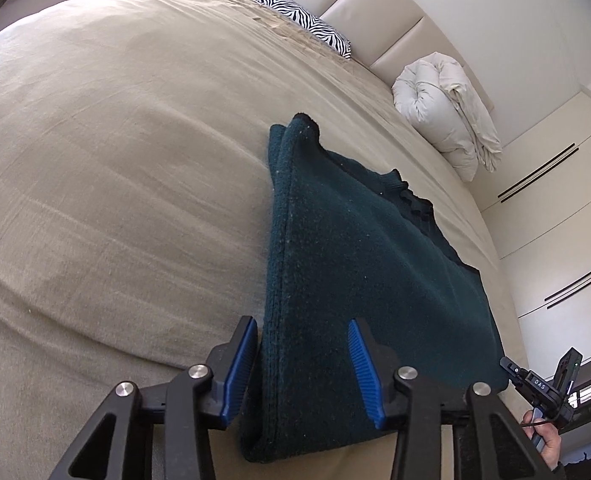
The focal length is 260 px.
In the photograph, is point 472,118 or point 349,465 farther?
point 472,118

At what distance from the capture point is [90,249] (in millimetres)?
80

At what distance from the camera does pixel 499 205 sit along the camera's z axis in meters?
1.584

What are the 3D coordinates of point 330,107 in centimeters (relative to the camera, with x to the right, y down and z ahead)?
(5.4, -21.2, 37.2)

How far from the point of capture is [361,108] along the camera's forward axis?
0.504m

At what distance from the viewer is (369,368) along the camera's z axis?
0.252ft

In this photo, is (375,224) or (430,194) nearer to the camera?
(375,224)

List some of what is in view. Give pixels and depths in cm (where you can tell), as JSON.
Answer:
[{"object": "beige bed sheet", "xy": [110, 165], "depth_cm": 10.2}, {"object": "dark teal knit sweater", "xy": [357, 266], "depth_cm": 16.3}, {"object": "rolled white duvet", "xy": [447, 97], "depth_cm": 92.9}, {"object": "zebra-print pillow", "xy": [305, 25]}, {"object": "padded headboard", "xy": [387, 16]}]

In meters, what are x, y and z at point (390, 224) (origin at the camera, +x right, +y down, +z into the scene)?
(0.089, -0.016, 0.231)

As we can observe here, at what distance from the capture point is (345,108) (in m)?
0.432

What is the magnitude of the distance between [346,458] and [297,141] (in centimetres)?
21.6

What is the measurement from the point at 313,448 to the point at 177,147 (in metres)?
0.174

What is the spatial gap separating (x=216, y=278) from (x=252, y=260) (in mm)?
24

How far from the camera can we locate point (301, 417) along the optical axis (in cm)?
9.3

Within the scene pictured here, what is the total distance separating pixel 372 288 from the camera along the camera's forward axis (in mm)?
164

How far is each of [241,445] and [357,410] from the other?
0.210 feet

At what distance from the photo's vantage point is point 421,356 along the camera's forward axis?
17.3cm

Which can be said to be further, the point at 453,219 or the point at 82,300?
the point at 453,219
